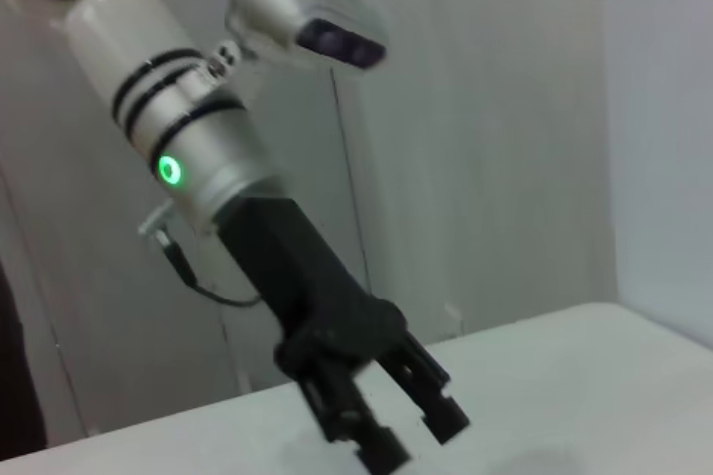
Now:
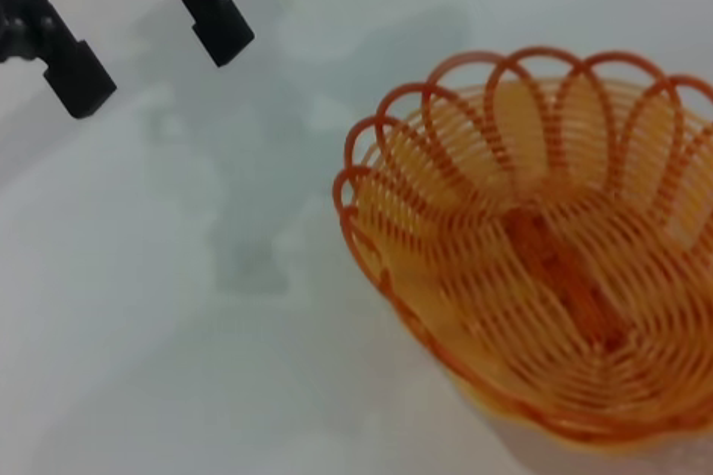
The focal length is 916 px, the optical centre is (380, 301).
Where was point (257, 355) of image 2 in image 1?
out of view
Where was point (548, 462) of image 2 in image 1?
out of view
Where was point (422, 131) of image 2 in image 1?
out of view
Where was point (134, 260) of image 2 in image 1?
out of view
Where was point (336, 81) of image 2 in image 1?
out of view
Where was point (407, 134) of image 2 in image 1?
out of view
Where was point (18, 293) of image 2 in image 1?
out of view
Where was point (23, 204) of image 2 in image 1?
out of view
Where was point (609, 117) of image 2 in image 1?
out of view
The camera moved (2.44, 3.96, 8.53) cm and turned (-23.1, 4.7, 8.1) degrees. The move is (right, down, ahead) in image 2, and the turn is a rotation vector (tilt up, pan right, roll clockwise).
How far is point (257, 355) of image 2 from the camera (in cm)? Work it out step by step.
Same point in image 1: out of view, so can't triangulate
Depth by eye: about 35.6 cm
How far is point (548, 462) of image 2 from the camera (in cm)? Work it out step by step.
Same point in image 1: out of view, so can't triangulate
Depth by eye: about 29.6 cm
